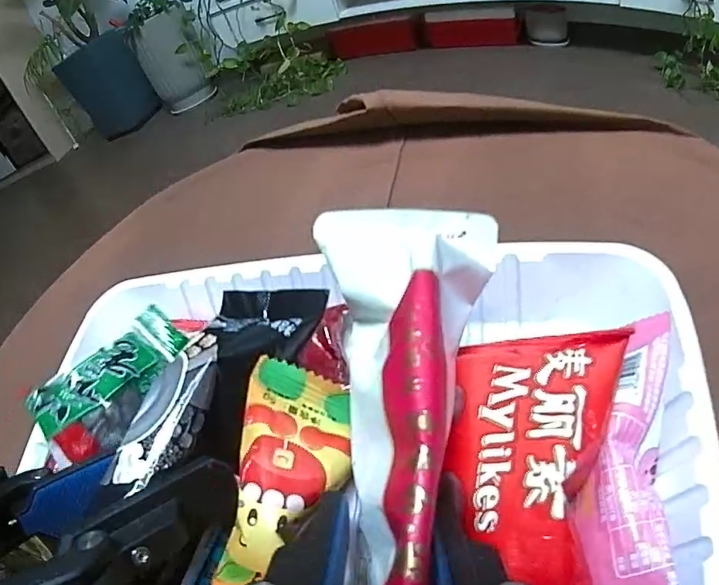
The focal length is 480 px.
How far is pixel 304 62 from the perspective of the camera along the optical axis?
6.124 ft

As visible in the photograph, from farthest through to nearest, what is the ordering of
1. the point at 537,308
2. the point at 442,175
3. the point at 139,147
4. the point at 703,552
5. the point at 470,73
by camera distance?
1. the point at 139,147
2. the point at 470,73
3. the point at 442,175
4. the point at 537,308
5. the point at 703,552

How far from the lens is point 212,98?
2.217 meters

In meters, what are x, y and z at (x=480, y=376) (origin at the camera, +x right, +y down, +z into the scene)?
(0.034, 0.023, 0.129)

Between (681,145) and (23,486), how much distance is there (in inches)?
15.16

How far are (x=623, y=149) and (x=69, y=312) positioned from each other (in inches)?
15.76

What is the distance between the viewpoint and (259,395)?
0.428 ft

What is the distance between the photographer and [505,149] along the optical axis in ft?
0.935

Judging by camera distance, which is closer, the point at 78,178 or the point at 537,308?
the point at 537,308

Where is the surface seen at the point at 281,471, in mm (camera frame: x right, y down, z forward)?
(-21, 47, 119)

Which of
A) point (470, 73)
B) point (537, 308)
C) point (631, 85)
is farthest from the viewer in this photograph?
point (470, 73)

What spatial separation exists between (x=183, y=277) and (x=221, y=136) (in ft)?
5.794

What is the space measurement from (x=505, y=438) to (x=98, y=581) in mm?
105

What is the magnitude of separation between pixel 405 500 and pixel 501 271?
0.113 m

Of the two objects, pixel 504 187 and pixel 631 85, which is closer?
pixel 504 187

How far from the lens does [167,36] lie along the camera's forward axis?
191.8 cm

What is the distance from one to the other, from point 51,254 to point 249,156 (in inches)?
71.10

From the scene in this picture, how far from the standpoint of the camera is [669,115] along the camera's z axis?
119.4 centimetres

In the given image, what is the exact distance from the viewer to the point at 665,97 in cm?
127.8

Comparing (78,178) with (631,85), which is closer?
(631,85)

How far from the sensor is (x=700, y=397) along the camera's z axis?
0.375ft

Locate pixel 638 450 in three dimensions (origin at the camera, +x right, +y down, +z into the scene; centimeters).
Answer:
(7.6, 4.0, 10.8)

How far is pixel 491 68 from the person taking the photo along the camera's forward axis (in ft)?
5.290
